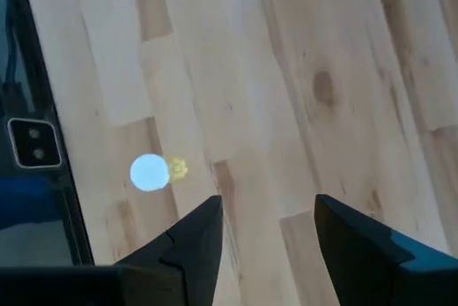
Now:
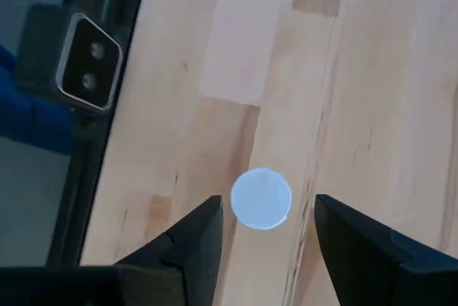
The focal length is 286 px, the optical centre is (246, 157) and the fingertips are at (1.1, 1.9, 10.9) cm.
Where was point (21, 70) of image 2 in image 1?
out of view
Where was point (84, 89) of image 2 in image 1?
[38, 159]
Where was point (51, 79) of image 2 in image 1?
[14, 164]
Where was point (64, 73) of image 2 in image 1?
[18, 156]
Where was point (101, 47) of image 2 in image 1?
[36, 130]
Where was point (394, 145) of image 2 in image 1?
[246, 98]
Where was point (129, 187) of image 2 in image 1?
[101, 205]
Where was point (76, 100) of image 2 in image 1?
[36, 168]
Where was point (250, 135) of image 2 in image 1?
[156, 136]
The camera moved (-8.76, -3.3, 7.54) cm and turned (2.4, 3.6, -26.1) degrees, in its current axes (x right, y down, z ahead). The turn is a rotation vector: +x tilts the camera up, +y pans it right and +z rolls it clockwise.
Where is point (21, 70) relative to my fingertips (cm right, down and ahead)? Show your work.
Match in image 1: out of view, so can't triangulate
Depth by eye: about 13.8 cm
Right of the camera: about -11.0 cm
Down from the camera: about -4.3 cm
Offset = (right, down, depth) - fingertips = (-11.0, -4.3, 13.8) - (1.1, 1.9, 10.9) = (-12.1, -6.2, 2.9) cm
Is that point where the fingertips would close? no
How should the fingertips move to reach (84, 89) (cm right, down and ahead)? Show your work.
Match in image 1: (38, 159)
Lens distortion: small
With the camera's turn undone = (38, 159) rotated by (-2.4, -3.6, 26.1) degrees = (30, 71)
Disparity in x = 30 - 84 = -54 px
Pixels from centre = 30 - 246 = -216 px
Depth = (focal length * move right - pixels from centre * move ahead) / disparity = (286 * (-8.76) - (-216) * 7.54) / (-54) = (-2505.36 - (-1628.64)) / (-54) = -876.72 / (-54) = 16.2 cm
Right of the camera = (x - centre x) * depth / focal length = (84 - 246) * 16.2 / 286 = -9.2 cm
Down from the camera = (y - centre y) * depth / focal length = (89 - 157) * 16.2 / 286 = -3.9 cm
Offset = (right, down, depth) - fingertips = (-9.2, -3.9, 16.2) - (1.1, 1.9, 10.9) = (-10.3, -5.8, 5.3) cm
Is that point where the fingertips would close? no
